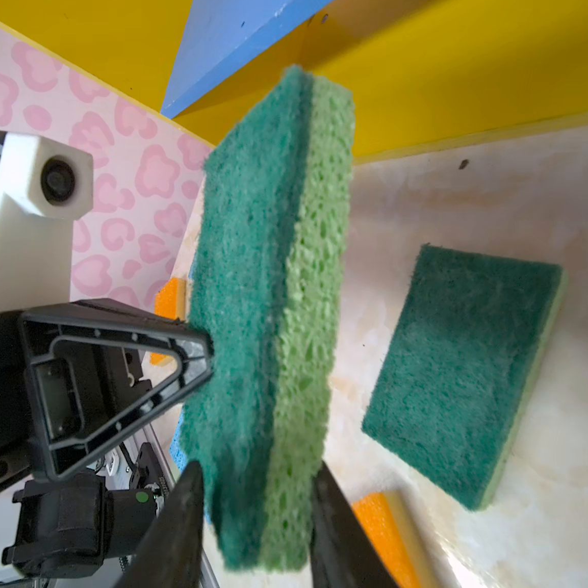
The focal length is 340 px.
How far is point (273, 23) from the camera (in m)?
0.178
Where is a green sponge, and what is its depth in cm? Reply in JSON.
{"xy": [457, 376], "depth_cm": 18.2}
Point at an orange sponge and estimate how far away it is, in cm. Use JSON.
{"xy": [379, 510], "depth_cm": 19.7}
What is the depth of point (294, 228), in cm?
8.1
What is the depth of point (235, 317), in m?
0.101
